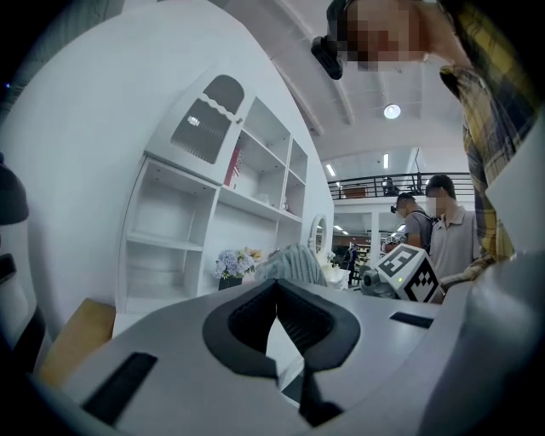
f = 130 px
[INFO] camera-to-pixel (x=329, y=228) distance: 2.24 metres
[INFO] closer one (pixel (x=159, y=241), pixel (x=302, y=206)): pixel (x=159, y=241)
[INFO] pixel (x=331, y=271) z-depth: 1.66 metres
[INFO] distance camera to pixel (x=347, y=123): 4.34 metres
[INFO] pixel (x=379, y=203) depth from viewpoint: 3.34 metres
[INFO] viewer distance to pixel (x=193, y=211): 0.61 metres
